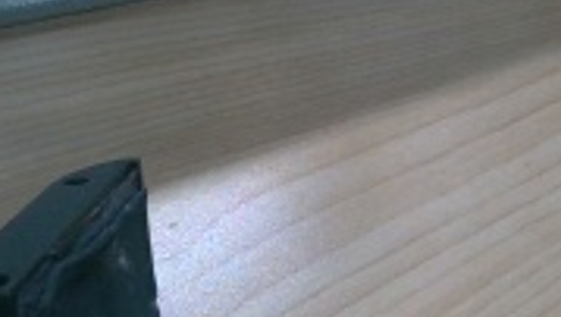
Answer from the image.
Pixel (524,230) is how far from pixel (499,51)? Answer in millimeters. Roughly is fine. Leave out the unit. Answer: 73
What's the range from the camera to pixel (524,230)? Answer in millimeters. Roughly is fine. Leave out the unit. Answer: 207
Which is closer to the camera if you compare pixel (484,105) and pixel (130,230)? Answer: pixel (130,230)
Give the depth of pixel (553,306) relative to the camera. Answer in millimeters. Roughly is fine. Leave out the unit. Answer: 195
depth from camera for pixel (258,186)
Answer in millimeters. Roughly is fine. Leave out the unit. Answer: 185
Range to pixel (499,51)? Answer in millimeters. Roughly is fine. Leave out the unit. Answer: 245
